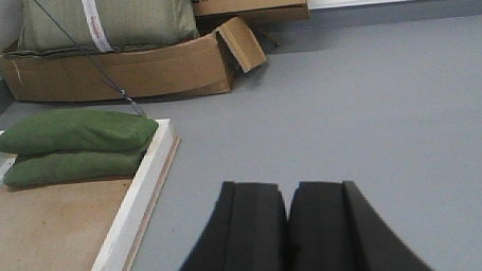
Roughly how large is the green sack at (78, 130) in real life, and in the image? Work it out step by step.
True span ≈ 45.8 cm
Edges: (3, 133), (157, 127)
Span in the image = √((157 - 3)² + (133 - 127)²) = 154 px
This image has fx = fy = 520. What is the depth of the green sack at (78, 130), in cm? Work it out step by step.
Depth = focal length · true span / span in the image = 520 · 45.8 / 154 = 154.6 cm
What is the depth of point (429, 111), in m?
1.785
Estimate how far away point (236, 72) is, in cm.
219.7
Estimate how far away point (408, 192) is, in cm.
144.7
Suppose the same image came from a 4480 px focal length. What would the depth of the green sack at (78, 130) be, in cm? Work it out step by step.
Depth = focal length · true span / span in the image = 4480 · 45.8 / 154 = 1332.4 cm
